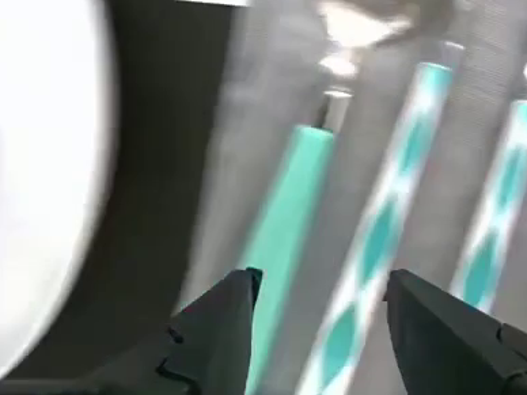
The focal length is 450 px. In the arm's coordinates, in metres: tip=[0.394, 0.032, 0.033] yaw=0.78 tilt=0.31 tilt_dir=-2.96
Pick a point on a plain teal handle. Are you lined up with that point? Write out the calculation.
Plain teal handle: at (272, 253)
Where the gripper would land: (347, 258)
Gap right in the image ≈ -0.025 m
Gap up in the image ≈ 0.001 m
Image right, in the arm's axes = (cos(yaw), sin(yaw)) = (cos(0.78), sin(0.78)) = (0.711, 0.703)
Image up, in the arm's axes = (-sin(yaw), cos(yaw)) = (-0.703, 0.711)
Move = gap right * image right + gap up * image up = -0.025 * (0.711, 0.703) + 0.001 * (-0.703, 0.711) = (-0.018, -0.017) m
Goal = tip + move = (0.394, 0.032) + (-0.018, -0.017) = (0.376, 0.015) m
Distance to move = sqrt((-0.018)^2 + (-0.017)^2) = 0.025 m
Lined up (within 0.02 m)? 0.025 >= 0.02, so no
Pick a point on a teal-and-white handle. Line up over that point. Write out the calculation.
Teal-and-white handle: at (333, 360)
Where the gripper would land: (347, 258)
Gap right in the image ≈ -0.003 m
Gap up in the image ≈ -0.035 m
Image right, in the arm's axes = (cos(yaw), sin(yaw)) = (cos(0.78), sin(0.78)) = (0.711, 0.703)
Image up, in the arm's axes = (-sin(yaw), cos(yaw)) = (-0.703, 0.711)
Move = gap right * image right + gap up * image up = -0.003 * (0.711, 0.703) + (-0.035) * (-0.703, 0.711) = (0.022, -0.027) m
Goal = tip + move = (0.394, 0.032) + (0.022, -0.027) = (0.416, 0.005) m
Distance to move = sqrt(0.022^2 + (-0.027)^2) = 0.035 m
Already lined up (within 0.02 m)? 0.035 >= 0.02, so no
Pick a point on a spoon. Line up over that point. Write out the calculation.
Spoon: at (375, 8)
Where the gripper would land: (347, 258)
Gap right in the image ≈ 0.006 m
Gap up in the image ≈ 0.076 m
Image right, in the arm's axes = (cos(yaw), sin(yaw)) = (cos(0.78), sin(0.78)) = (0.711, 0.703)
Image up, in the arm's axes = (-sin(yaw), cos(yaw)) = (-0.703, 0.711)
Move = gap right * image right + gap up * image up = 0.006 * (0.711, 0.703) + 0.076 * (-0.703, 0.711) = (-0.049, 0.058) m
Goal = tip + move = (0.394, 0.032) + (-0.049, 0.058) = (0.345, 0.090) m
Distance to move = sqrt((-0.049)^2 + 0.058^2) = 0.076 m
Already lined up (within 0.02 m)? 0.076 >= 0.02, so no
